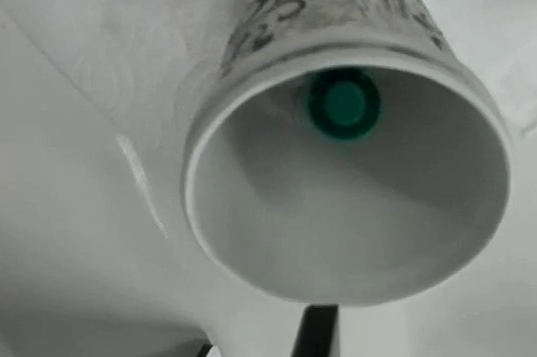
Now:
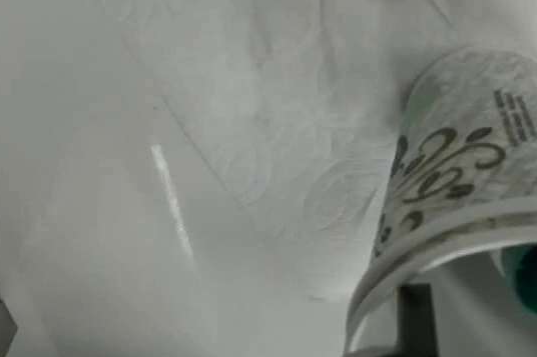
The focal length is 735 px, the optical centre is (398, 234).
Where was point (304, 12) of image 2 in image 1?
out of view
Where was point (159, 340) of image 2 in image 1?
[72, 276]
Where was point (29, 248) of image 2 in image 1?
out of view
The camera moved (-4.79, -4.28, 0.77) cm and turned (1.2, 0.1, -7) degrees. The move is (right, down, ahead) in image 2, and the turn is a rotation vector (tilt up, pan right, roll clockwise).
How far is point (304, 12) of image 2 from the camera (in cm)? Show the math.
Match in image 1: out of view, so can't triangulate
Depth ≈ 24.2 cm
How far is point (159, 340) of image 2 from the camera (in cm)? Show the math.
Match in image 1: (72, 276)
Lens distortion: small
With the camera's turn undone = (72, 276) rotated by (-1.2, -0.1, 7) degrees = (67, 251)
Disparity in x = 67 − 159 = -92 px
Pixels from centre = 67 − 398 = -331 px
Depth = (focal length × move right − pixels from centre × move ahead) ÷ disparity = (735 × (-4.79) − (-331) × 0.77) ÷ (-92) = (-3520.65 − (-254.87)) ÷ (-92) = -3265.78 ÷ (-92) = 35.5 cm
